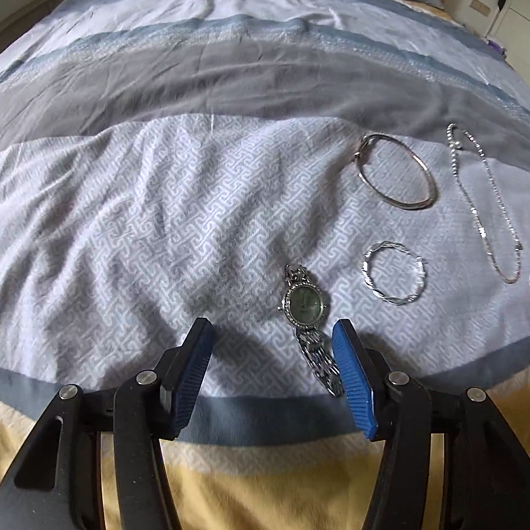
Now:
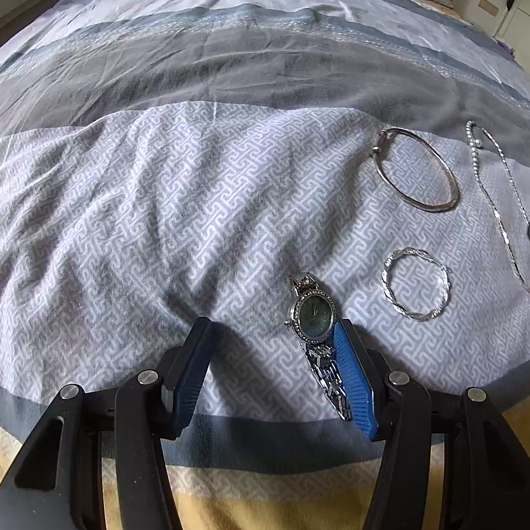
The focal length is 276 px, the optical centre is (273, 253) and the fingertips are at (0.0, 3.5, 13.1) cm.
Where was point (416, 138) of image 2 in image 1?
[396, 143]
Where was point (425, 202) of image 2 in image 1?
[403, 201]
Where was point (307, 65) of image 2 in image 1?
[296, 76]
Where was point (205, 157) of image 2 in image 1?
[204, 165]
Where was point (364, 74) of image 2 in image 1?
[349, 83]
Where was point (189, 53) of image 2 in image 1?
[187, 66]
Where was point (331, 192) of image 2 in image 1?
[315, 193]
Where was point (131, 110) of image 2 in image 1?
[136, 121]
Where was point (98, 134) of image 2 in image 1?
[106, 143]
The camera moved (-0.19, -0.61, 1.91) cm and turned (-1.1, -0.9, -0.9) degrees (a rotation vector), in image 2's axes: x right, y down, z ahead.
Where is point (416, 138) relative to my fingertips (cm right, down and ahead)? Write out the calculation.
In image 1: (396, 143)
Lens distortion: too large to triangulate
Depth by eye ~ 17.2 cm
Right of the camera ~ 10.6 cm
Down from the camera ~ -8.5 cm
Offset = (right, down, depth) - fingertips = (10.6, -8.5, 17.2) - (0.0, 3.5, 13.1) = (10.6, -12.0, 4.1) cm
Is that point where the fingertips would close? no
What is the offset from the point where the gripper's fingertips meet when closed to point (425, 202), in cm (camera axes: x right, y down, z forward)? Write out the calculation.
In image 1: (403, 201)
Lens distortion: too large to triangulate
Depth by eye ~ 14.8 cm
Right of the camera ~ 9.3 cm
Down from the camera ~ -3.1 cm
Offset = (right, down, depth) - fingertips = (9.3, -3.1, 14.8) - (0.0, 3.5, 13.1) = (9.3, -6.6, 1.7) cm
Is that point where the fingertips would close? no
